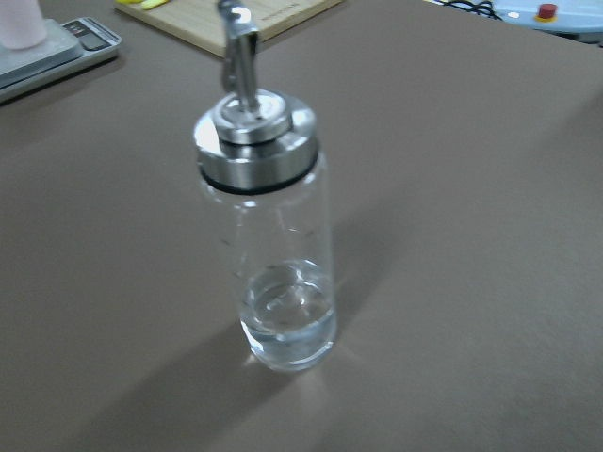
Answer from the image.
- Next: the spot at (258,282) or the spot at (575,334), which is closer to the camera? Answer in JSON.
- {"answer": "spot at (258,282)"}
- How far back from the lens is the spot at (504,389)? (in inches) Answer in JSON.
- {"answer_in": 10.2}
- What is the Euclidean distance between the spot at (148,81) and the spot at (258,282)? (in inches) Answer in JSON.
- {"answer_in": 17.2}
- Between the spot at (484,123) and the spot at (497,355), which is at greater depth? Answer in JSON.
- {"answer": "spot at (484,123)"}
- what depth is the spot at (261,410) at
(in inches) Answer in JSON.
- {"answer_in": 10.4}
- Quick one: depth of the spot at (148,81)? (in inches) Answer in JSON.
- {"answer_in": 22.0}
